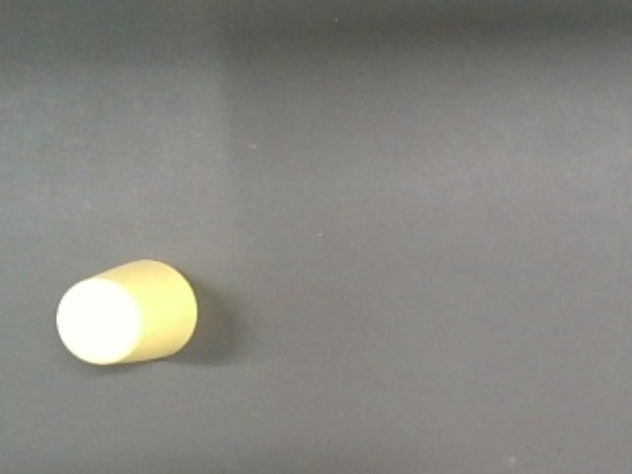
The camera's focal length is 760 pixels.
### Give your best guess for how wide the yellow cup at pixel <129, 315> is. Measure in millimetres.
68 mm

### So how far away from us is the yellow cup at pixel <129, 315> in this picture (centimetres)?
It's about 49.0 cm away.

